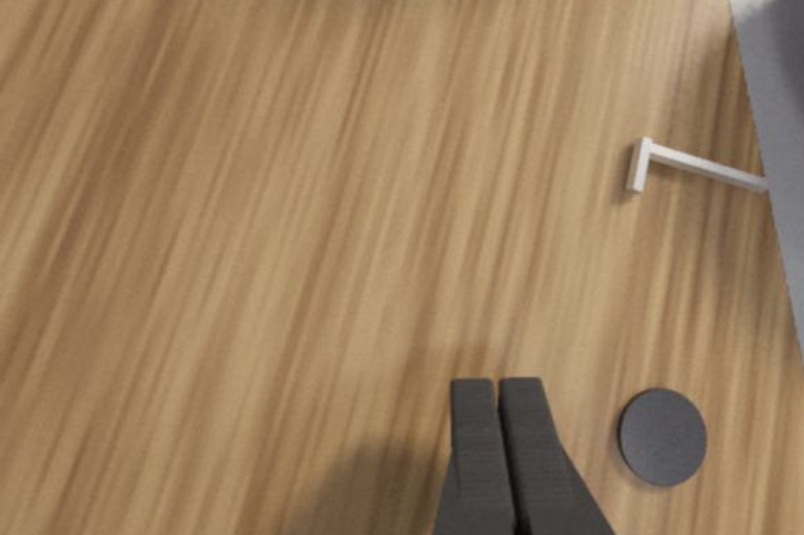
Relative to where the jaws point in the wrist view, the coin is 1.4 centimetres down.
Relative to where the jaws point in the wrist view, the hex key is 4.2 centimetres up.
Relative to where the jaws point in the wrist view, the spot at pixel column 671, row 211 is 3.1 centimetres up.
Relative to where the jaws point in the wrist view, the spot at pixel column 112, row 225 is 3.3 centimetres up.
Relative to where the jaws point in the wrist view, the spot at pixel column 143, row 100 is 5.9 centimetres up.
